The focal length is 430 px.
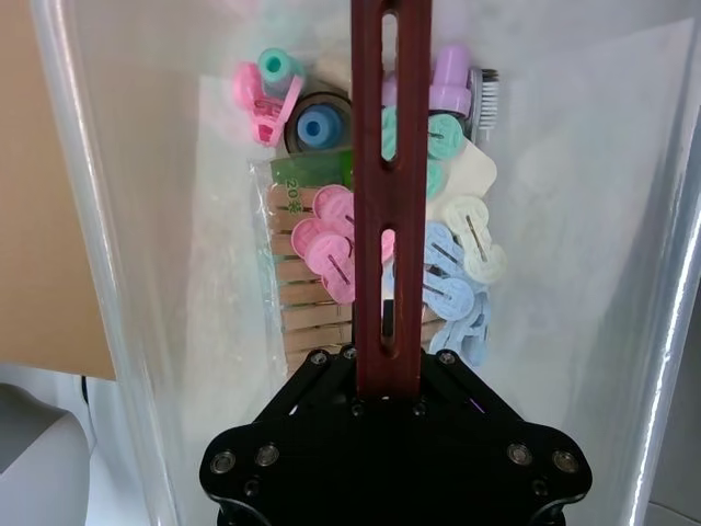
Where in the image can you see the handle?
[391,197]

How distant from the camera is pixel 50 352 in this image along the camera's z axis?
0.38 meters

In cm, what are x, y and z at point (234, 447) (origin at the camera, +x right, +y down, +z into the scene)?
(-3.0, 4.8, 11.2)

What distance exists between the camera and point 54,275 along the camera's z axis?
357 mm

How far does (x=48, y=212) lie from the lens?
0.34 metres

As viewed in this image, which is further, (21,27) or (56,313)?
(56,313)

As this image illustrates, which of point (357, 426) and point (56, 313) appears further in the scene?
point (56, 313)

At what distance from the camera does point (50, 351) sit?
38.0 cm

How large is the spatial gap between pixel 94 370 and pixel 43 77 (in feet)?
0.80

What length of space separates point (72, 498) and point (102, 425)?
0.14 metres

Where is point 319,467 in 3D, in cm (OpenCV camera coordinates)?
(-0.7, 5.1, 10.7)

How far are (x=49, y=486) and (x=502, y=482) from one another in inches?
18.81

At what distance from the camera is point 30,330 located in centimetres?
37.5

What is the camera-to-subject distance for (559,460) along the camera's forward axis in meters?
0.11

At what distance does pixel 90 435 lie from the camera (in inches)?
22.68

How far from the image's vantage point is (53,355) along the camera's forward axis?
0.38 metres

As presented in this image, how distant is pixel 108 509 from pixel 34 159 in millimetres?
563
